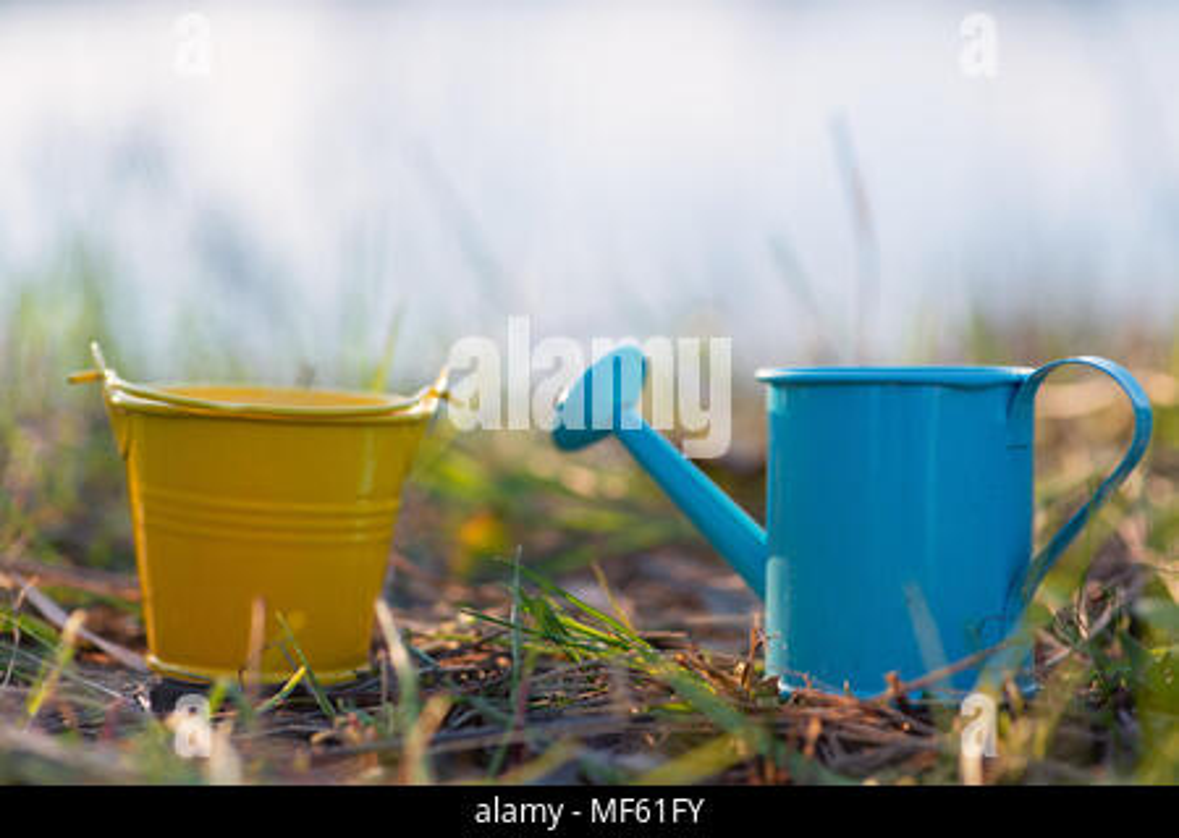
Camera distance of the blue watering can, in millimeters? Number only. 288
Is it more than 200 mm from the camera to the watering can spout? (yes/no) Yes
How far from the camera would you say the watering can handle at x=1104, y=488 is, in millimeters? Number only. 283
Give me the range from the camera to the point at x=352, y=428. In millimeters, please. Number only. 324
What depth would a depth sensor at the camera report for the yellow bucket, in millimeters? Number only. 322
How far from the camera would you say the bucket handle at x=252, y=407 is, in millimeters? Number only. 317
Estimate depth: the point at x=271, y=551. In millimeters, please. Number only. 323
